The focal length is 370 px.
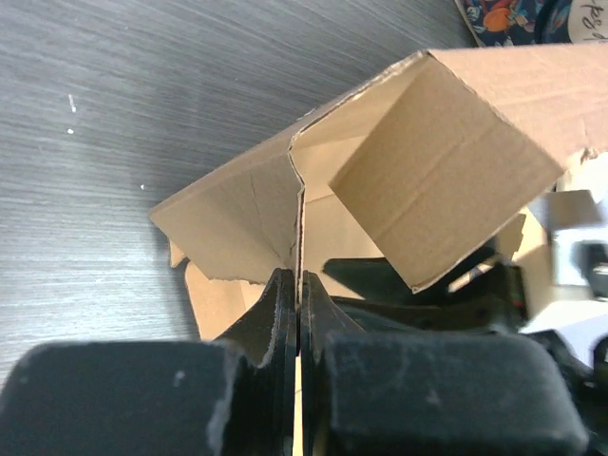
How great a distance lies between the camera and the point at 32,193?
230 millimetres

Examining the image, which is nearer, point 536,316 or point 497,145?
point 497,145

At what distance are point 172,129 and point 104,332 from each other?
154mm

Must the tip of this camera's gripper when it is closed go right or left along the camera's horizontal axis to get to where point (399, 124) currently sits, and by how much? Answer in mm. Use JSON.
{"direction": "right", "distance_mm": 42}

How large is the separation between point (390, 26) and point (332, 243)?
0.786ft

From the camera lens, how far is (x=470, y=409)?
3.0 cm

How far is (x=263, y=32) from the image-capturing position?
0.306 m

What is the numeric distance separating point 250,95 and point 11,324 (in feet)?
0.763

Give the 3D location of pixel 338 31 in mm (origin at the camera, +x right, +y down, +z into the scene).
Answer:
(32, -187, 350)

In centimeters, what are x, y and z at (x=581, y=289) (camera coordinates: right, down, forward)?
(14.1, 3.0, 18.7)

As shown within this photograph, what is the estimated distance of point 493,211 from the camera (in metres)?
0.142

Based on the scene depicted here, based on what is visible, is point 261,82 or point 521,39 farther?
point 521,39

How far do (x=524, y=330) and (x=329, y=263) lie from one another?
0.442 ft

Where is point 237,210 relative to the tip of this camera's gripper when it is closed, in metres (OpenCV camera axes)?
(-0.025, -0.027, 0.010)

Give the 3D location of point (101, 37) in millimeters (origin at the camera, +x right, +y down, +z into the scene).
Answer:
(-132, -125, 240)

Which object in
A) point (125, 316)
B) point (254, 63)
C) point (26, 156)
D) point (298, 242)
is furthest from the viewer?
point (254, 63)

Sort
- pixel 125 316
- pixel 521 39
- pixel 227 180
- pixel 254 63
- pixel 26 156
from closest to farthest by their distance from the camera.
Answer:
1. pixel 227 180
2. pixel 26 156
3. pixel 125 316
4. pixel 254 63
5. pixel 521 39

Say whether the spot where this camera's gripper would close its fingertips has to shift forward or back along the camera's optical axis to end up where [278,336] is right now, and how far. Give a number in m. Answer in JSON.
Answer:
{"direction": "back", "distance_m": 0.069}

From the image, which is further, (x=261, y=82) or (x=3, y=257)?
(x=261, y=82)

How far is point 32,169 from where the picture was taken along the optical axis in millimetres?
228

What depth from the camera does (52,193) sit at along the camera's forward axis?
23.6cm

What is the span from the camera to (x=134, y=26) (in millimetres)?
250

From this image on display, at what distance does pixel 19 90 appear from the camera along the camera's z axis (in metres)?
0.219

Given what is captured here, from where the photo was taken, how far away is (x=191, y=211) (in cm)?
19.5

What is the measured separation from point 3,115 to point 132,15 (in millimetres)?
103

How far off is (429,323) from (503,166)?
11.0cm

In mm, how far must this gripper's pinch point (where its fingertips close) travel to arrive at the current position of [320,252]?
195
